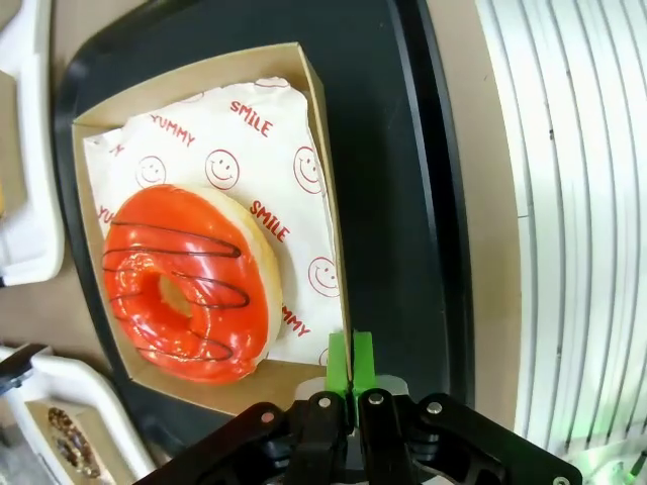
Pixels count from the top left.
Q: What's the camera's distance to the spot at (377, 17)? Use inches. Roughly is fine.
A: Around 6 inches.
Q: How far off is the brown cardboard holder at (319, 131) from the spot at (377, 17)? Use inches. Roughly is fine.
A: Around 4 inches.
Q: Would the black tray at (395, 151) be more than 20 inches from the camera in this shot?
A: No.
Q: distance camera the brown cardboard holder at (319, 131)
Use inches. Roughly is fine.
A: Around 5 inches.
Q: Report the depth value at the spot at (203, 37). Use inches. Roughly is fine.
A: Around 7 inches.
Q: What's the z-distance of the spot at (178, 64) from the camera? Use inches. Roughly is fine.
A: Around 8 inches.
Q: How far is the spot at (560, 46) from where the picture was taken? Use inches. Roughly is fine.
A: Around 9 inches.
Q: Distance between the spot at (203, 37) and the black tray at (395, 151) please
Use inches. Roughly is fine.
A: Around 5 inches.
